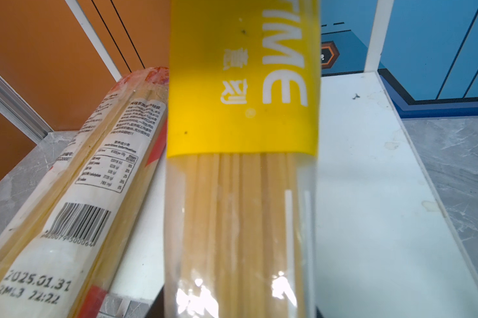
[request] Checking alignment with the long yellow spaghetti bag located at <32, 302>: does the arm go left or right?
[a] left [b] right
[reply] a
